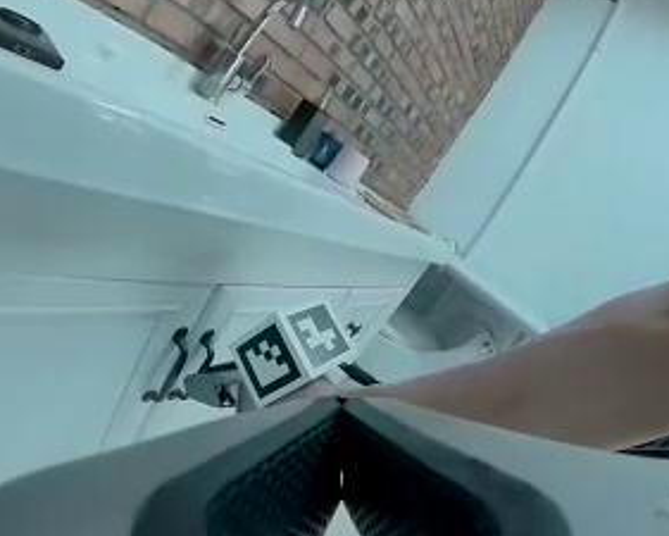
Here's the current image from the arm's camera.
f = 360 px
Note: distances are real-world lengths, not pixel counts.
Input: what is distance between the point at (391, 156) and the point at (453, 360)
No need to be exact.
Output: Around 82 cm.
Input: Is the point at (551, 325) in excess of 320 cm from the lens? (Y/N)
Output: N.
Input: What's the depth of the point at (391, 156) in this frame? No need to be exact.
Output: Around 139 cm.
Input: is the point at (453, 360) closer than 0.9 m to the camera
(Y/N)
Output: N.
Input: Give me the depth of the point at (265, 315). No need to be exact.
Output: Around 48 cm.
